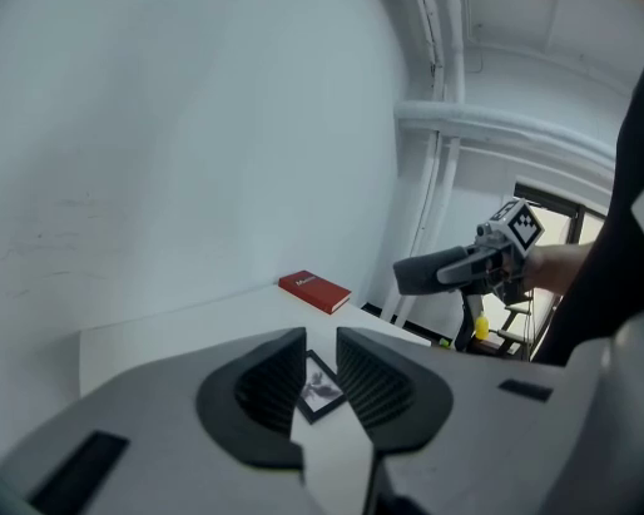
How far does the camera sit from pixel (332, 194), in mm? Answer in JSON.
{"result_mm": 897}
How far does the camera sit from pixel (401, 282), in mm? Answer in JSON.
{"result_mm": 296}
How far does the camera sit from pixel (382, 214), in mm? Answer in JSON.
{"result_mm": 1639}
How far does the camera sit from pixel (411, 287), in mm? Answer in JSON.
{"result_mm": 291}
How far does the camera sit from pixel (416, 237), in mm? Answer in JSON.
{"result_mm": 1575}
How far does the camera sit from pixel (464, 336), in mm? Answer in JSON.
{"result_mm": 1176}
